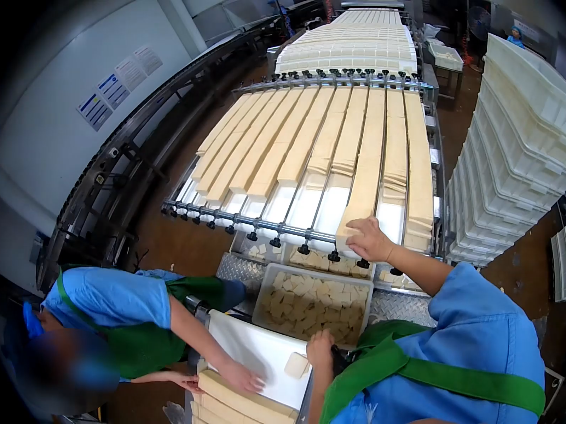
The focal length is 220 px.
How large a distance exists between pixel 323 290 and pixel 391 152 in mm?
871

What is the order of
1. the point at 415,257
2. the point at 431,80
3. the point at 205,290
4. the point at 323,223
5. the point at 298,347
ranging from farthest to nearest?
the point at 431,80
the point at 205,290
the point at 323,223
the point at 298,347
the point at 415,257

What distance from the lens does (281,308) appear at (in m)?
1.167

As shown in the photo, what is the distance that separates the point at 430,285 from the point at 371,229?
200mm

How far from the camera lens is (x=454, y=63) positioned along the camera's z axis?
157.8 cm

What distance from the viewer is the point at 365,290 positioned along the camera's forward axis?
45.47 inches

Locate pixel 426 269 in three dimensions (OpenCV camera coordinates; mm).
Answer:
(330, 132, 411)

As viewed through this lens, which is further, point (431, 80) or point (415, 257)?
point (431, 80)

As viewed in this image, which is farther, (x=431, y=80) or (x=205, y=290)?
(x=431, y=80)

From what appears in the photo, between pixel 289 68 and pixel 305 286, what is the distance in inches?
65.26

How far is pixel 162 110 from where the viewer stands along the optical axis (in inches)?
134.83

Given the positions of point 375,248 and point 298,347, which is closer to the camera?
point 375,248

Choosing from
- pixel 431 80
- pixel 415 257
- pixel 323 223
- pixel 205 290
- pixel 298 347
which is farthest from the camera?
pixel 431 80

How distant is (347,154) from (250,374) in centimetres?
78.0

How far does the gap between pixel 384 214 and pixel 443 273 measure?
10.60 inches

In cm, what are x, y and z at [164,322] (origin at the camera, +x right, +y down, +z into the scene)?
(-31.5, 27.8, 44.8)

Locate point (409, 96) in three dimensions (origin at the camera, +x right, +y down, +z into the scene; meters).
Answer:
(0.582, -0.561, 0.797)

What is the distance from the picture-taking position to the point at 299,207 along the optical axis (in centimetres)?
74.7

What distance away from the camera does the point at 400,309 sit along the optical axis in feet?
3.915

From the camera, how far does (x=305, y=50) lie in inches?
55.89

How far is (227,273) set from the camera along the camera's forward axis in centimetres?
172.6

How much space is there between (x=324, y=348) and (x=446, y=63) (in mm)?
3212

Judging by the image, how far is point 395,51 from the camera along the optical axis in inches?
43.20
